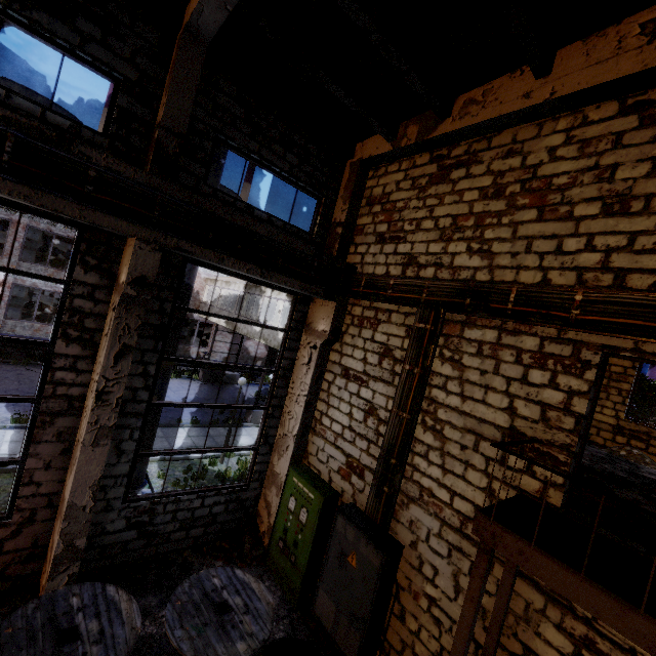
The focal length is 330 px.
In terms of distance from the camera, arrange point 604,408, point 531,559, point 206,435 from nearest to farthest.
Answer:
point 531,559 → point 604,408 → point 206,435

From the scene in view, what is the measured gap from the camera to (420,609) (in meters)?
5.45

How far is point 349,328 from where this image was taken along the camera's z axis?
7.97 meters

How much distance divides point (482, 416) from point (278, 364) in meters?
4.90

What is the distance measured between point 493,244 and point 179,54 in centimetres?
619

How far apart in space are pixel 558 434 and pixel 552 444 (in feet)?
0.52

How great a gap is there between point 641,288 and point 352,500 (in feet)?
19.9

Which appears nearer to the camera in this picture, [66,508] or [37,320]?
[66,508]

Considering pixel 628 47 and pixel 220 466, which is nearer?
pixel 628 47

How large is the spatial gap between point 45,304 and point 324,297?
104ft

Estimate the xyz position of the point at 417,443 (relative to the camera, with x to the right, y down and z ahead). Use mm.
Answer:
(1655, 2127, 6051)

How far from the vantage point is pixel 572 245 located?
480 centimetres

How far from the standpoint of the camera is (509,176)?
18.7ft

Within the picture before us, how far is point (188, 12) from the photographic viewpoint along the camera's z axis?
5453 mm

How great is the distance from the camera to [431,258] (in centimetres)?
659

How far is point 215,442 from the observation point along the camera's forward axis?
48.1 feet

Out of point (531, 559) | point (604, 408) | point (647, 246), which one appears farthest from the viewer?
point (604, 408)

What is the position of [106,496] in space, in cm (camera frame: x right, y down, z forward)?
(-432, 328, 638)

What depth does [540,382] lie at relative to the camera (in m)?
4.78

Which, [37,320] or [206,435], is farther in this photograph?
[37,320]

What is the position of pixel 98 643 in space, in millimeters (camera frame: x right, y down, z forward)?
(-2779, 3823, 3979)

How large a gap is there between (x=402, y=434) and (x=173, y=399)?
16.3 metres

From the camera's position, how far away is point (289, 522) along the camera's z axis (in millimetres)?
7445
